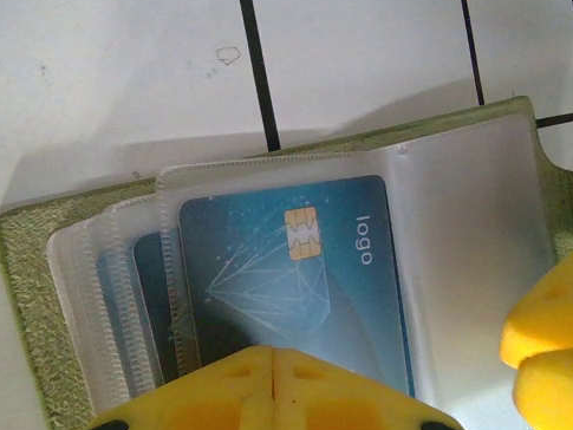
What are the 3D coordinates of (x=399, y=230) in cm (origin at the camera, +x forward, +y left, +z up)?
(12.3, -2.9, -0.4)

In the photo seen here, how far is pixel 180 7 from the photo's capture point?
10.2 centimetres

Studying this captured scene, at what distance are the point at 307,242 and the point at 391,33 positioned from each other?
0.267ft

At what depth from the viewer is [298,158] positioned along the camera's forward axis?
107 mm

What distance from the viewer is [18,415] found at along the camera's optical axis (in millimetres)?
80

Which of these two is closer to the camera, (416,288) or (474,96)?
(416,288)

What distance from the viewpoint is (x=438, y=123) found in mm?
137

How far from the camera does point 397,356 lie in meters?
0.119

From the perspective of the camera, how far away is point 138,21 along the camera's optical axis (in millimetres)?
96

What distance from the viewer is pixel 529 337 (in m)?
0.116

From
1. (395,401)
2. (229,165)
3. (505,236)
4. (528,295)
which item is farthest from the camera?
(505,236)

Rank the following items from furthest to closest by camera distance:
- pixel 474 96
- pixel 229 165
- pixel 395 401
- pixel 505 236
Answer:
pixel 474 96
pixel 505 236
pixel 229 165
pixel 395 401

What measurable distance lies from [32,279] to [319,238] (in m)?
0.059

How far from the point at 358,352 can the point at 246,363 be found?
0.121 feet

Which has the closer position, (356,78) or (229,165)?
(229,165)

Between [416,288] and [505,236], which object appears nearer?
[416,288]

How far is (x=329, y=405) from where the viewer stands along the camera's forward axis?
0.073 m

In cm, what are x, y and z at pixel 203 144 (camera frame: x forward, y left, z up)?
(10.5, 1.9, 1.6)

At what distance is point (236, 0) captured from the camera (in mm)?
112

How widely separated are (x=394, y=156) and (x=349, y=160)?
0.050 feet

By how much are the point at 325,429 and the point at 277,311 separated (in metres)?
0.030

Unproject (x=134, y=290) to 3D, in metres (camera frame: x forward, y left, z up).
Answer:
(0.084, 0.028, -0.014)

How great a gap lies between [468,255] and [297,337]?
0.207 ft
